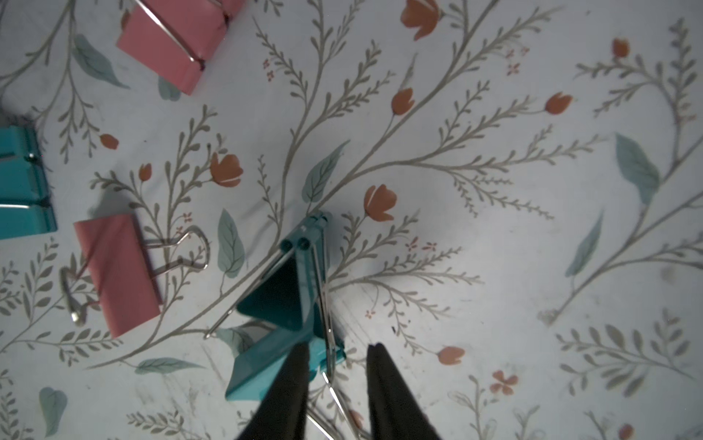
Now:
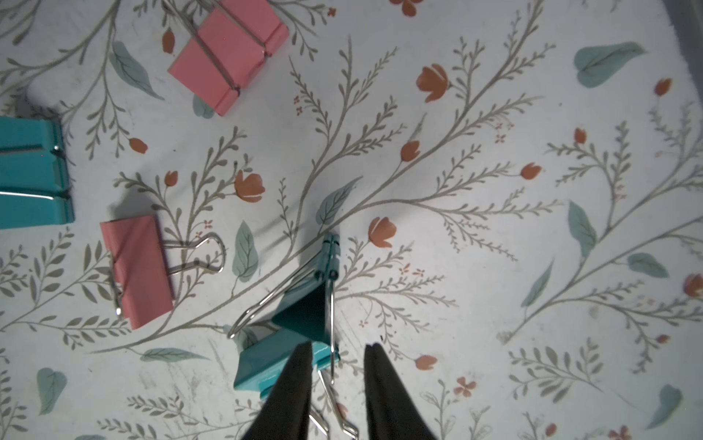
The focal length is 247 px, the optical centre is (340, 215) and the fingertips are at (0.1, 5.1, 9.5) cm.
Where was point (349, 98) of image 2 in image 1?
[325, 51]
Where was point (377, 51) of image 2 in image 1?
out of view
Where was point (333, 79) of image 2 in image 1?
[304, 33]
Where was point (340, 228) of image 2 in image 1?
[331, 204]
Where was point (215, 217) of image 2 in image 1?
[194, 209]
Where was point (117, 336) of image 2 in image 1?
[110, 348]
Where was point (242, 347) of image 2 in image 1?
[237, 351]
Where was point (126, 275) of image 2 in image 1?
[100, 278]
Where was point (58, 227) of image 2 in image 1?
[42, 238]
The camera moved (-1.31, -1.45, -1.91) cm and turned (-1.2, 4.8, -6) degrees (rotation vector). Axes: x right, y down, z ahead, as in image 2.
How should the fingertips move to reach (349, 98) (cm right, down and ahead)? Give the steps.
Match in image 1: (325, 51)
Lens distortion: small
With the camera's turn undone = (325, 51) rotated by (1.2, -4.8, 6) degrees = (322, 41)
Disparity in y = 41 - 98 = -57 px
Pixels from centre = 41 - 215 = -174 px
Depth = (focal length × move down - pixels from centre × move ahead) / disparity = (247 × (-1.45) - (-174) × (-1.91)) / (-57) = (-358.15 - 332.34) / (-57) = -690.49 / (-57) = 12.1 cm
Right of the camera ≈ 0.4 cm
Down from the camera ≈ -5.3 cm
From the fingertips = (right, down, depth) - fingertips = (0.4, -5.3, 12.1) - (0.1, 5.1, 9.5) = (0.3, -10.4, 2.6) cm
Would the fingertips close on that exact spot? no
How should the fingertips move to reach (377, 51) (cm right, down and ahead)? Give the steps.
Match in image 1: out of view, so can't triangulate
Depth by eye ≈ 12.1 cm
Right of the camera ≈ 1.8 cm
Down from the camera ≈ -7.5 cm
From the fingertips = (right, down, depth) - fingertips = (1.8, -7.5, 12.1) - (0.1, 5.1, 9.5) = (1.7, -12.6, 2.6) cm
Would the fingertips close on that exact spot? no
